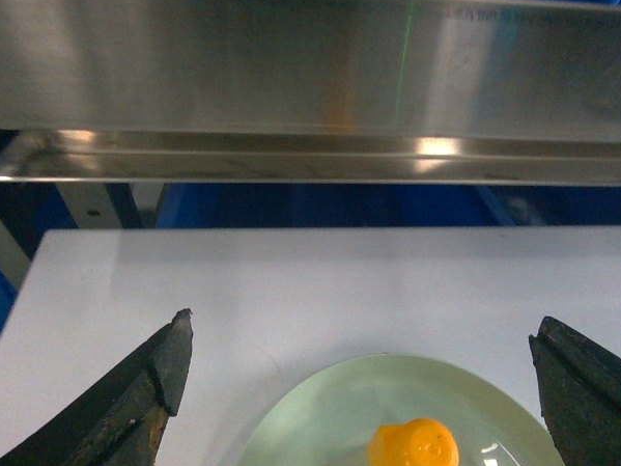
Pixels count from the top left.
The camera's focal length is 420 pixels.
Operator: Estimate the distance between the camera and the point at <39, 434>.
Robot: About 6.5 centimetres
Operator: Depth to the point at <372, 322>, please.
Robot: About 26.7 centimetres
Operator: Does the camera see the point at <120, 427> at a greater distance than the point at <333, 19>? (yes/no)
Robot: No
